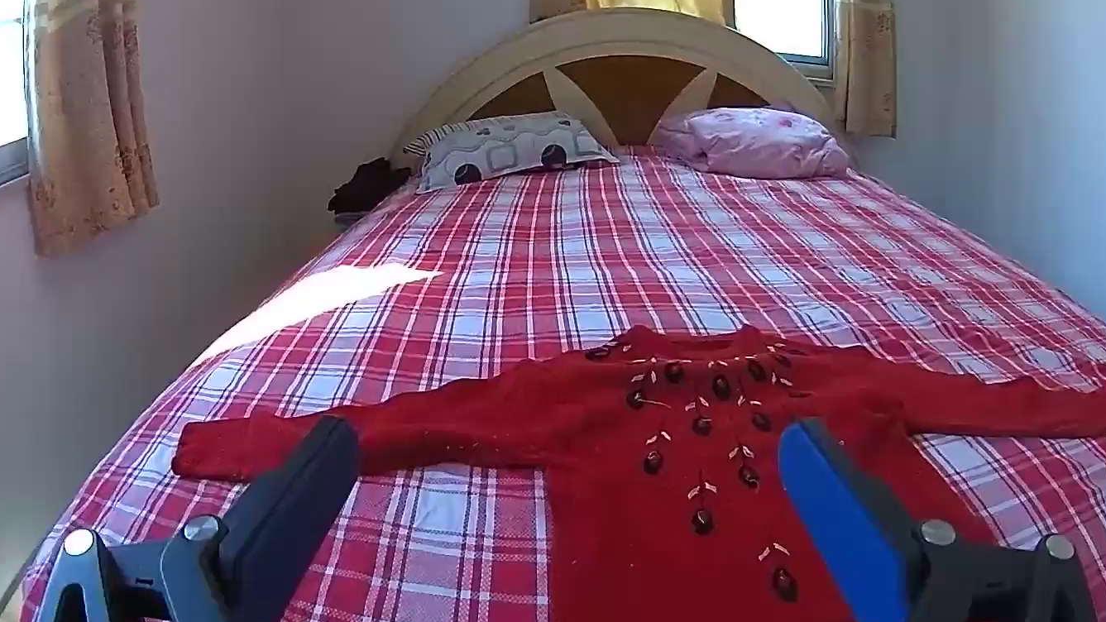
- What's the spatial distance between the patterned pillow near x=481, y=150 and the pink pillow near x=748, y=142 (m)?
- roughly 0.81 m
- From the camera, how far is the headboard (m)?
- roughly 1.81 m
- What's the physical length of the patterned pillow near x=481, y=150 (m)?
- roughly 0.51 m
